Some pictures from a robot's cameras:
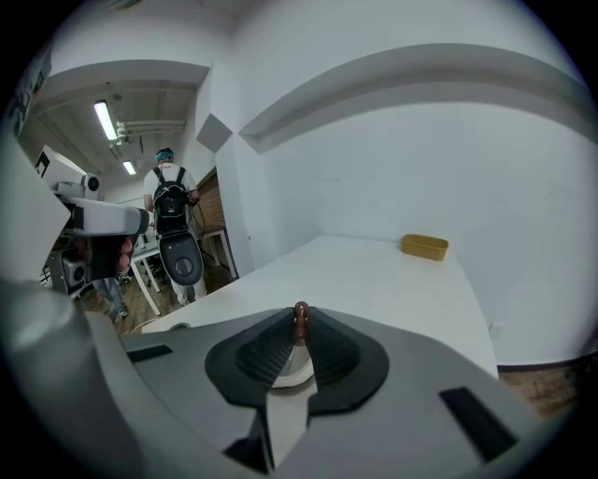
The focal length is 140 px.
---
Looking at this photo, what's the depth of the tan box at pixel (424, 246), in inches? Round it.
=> 15
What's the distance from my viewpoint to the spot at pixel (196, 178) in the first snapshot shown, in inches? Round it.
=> 68
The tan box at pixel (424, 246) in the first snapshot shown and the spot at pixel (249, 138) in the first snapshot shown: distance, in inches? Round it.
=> 47
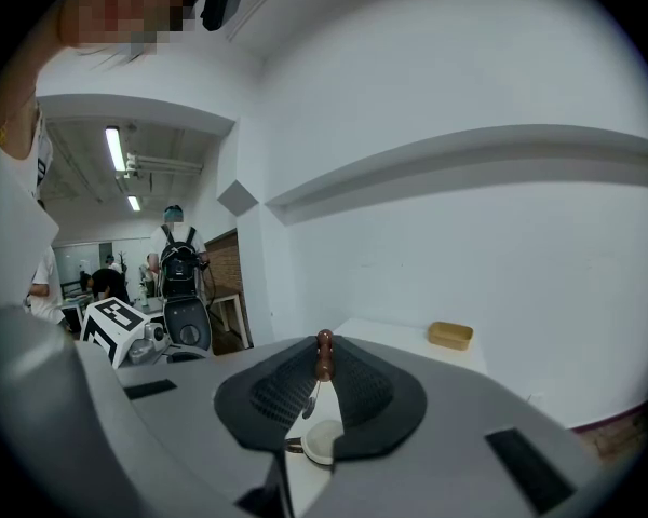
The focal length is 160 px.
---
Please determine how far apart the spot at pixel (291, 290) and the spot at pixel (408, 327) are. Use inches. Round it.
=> 32
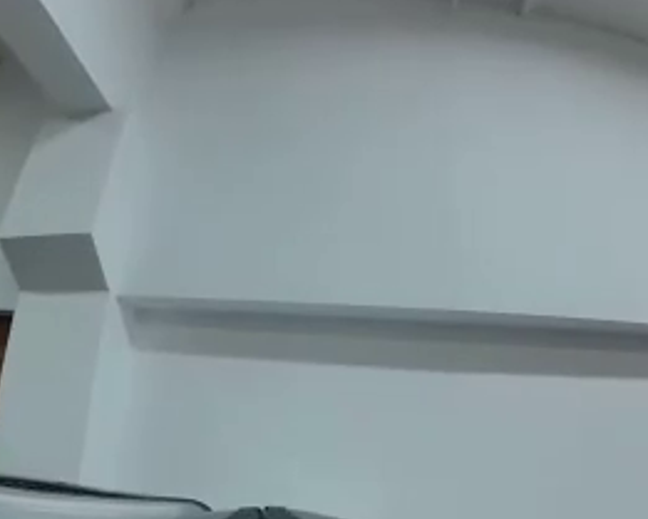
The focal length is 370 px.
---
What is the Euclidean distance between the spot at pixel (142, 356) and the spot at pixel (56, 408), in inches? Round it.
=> 14
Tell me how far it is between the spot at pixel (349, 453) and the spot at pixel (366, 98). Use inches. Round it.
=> 50
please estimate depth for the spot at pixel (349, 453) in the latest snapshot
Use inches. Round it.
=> 41
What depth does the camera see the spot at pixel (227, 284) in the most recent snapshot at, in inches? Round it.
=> 44
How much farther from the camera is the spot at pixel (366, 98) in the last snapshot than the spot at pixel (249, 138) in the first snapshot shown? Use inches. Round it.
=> 23
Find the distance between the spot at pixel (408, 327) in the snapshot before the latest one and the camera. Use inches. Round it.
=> 26
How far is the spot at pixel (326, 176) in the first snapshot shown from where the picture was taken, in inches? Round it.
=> 27
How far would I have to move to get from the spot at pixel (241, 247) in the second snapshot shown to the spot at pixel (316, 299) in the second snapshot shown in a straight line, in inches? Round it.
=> 29
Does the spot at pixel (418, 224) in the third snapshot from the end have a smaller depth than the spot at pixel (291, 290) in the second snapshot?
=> Yep.
